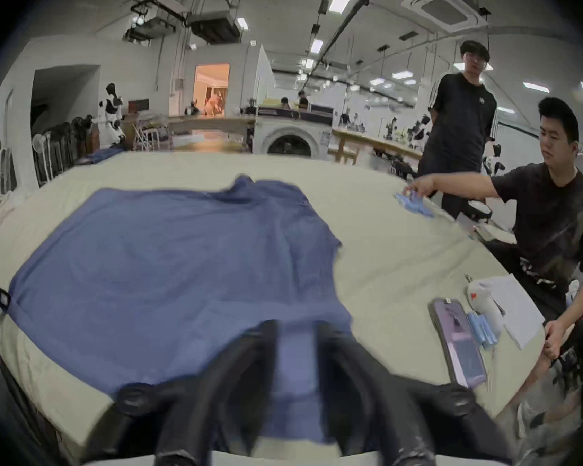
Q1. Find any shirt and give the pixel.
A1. (161, 257)

